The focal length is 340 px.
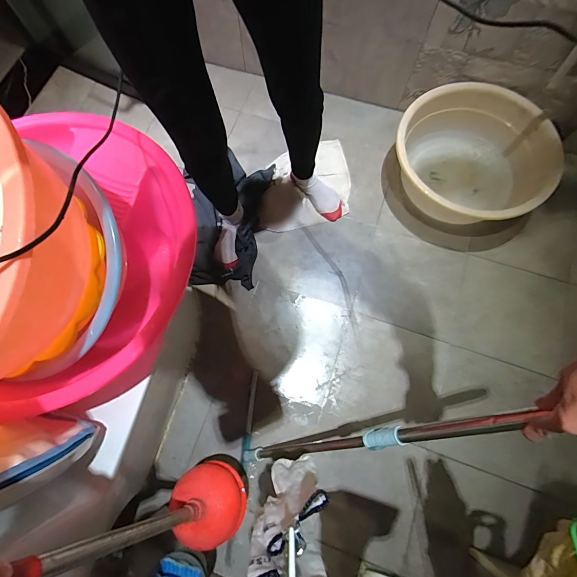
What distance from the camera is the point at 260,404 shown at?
985 mm

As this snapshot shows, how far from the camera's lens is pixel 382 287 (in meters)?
1.070

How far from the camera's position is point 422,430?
500 millimetres

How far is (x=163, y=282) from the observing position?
0.664 m

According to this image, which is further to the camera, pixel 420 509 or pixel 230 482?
pixel 420 509

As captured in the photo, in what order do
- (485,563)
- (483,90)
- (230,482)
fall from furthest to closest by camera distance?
(483,90), (485,563), (230,482)

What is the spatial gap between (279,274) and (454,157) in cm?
76.5

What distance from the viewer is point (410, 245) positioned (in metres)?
1.090

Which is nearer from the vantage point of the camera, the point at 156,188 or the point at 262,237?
the point at 156,188

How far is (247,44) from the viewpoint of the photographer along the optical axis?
1.157 m

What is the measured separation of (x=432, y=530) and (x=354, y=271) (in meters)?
0.713

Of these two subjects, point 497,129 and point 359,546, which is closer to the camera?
point 359,546

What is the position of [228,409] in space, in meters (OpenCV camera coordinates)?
(-0.170, 0.341, 0.978)

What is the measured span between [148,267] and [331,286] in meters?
0.574

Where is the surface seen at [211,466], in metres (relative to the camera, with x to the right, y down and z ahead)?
(-0.152, 0.349, 0.685)

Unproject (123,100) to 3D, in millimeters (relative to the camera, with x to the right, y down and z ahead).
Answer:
(-627, -714, 1256)

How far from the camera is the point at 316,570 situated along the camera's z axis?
354mm

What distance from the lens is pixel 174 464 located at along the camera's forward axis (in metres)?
0.930

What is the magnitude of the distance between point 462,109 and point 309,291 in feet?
2.670

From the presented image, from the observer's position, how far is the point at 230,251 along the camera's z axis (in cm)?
106.5

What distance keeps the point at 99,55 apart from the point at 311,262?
3.484 ft

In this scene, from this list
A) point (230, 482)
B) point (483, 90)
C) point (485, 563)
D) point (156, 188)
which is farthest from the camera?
point (483, 90)

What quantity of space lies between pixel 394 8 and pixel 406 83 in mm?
252
